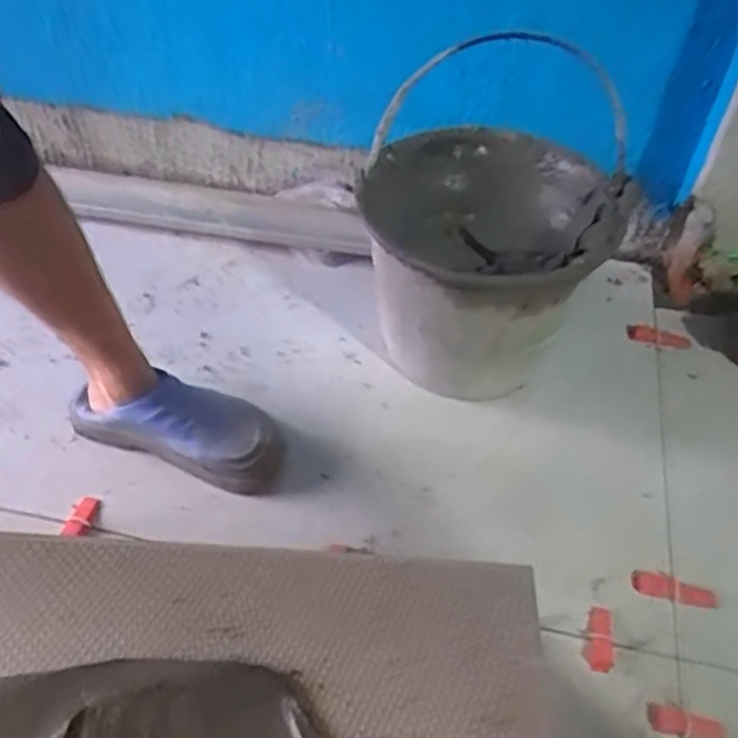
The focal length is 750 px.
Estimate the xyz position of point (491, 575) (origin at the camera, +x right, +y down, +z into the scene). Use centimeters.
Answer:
(9.0, 15.1, 55.0)

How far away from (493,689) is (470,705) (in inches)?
0.77

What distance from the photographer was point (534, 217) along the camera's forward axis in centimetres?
95.3

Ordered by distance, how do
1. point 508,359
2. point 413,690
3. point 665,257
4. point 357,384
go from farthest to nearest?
point 665,257 → point 357,384 → point 508,359 → point 413,690

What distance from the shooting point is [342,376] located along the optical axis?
3.339ft

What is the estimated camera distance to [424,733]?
48.0cm

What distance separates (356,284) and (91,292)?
16.71 inches

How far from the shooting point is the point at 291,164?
3.982ft

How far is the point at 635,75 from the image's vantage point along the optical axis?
103.8cm

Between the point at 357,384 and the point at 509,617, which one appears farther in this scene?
the point at 357,384

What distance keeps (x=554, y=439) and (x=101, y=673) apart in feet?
2.159

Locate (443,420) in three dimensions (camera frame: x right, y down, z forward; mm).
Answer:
(97, 67, 979)

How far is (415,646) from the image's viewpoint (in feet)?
1.687

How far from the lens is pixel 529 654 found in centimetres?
52.1

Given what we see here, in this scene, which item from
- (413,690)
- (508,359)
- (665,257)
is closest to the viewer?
(413,690)

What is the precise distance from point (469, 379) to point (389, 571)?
1.448 feet

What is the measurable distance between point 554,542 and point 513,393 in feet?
0.726

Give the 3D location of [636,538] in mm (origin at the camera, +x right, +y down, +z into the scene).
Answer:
(315, 200, 885)

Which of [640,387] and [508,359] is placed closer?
[508,359]

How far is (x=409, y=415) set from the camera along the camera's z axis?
980 millimetres

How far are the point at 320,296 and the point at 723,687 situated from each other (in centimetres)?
72.9

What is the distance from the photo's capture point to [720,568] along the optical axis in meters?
0.866

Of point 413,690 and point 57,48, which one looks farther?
point 57,48
